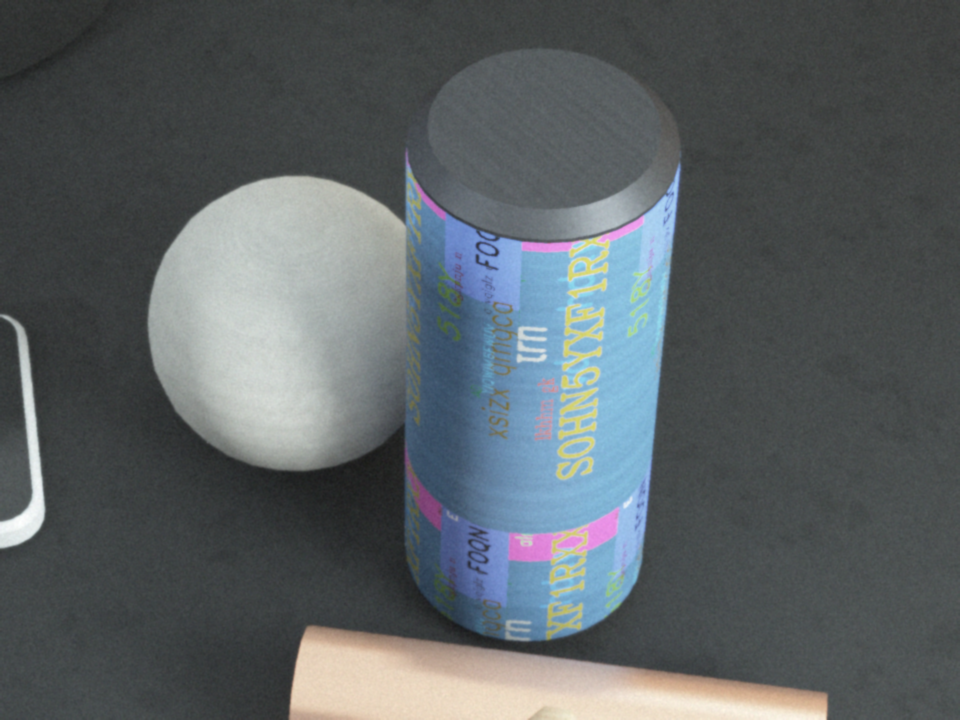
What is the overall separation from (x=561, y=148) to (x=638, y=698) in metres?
0.12

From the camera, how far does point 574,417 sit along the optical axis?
1.917 feet

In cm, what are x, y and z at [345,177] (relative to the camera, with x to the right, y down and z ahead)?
(-3.4, -4.6, 74.1)

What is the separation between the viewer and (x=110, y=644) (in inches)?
25.25

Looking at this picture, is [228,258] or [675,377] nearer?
[228,258]

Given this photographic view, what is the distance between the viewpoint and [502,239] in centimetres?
54.7

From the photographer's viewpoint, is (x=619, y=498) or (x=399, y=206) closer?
(x=619, y=498)

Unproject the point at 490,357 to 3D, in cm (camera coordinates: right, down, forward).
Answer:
(0.2, 0.0, 57.2)

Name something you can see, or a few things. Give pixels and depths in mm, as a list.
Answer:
- ball [285, 323]: 628 mm

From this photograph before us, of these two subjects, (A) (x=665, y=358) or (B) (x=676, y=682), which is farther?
(A) (x=665, y=358)

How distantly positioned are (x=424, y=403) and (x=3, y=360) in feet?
0.44

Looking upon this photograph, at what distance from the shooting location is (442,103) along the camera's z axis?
0.56 meters

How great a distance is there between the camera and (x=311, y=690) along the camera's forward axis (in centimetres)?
60.5

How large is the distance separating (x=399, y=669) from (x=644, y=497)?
0.07 metres

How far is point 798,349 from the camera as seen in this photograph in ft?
2.31

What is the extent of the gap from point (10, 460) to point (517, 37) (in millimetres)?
196

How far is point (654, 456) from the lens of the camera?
681mm

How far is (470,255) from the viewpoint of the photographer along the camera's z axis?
55.4 centimetres
